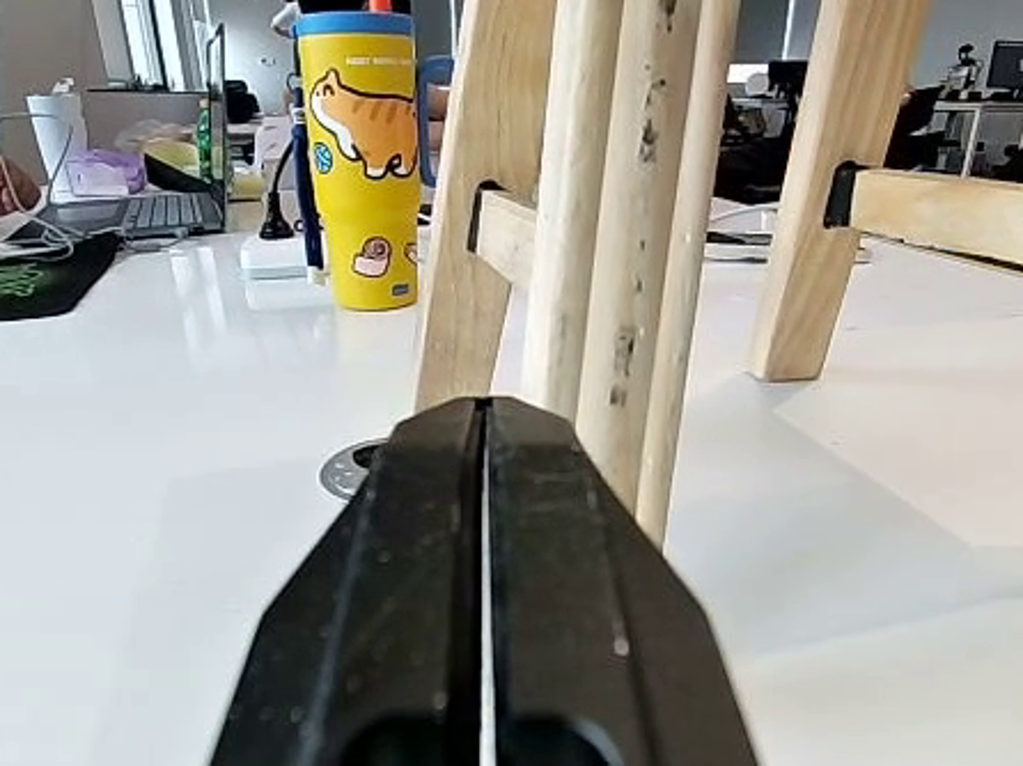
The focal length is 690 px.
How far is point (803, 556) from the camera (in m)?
0.235
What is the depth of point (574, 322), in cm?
16.4
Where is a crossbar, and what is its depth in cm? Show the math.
Location: (957, 212)
Endpoints: (942, 250), (957, 178)
Span in pixels = sqrt((957 - 942)^2 + (250 - 178)^2) = 74 px
True span ≈ 2.5 cm
Distance from the camera = focal length * true span / span in pixels = 690 * 2.5 / 74 = 23.3 cm
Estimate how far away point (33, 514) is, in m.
0.271
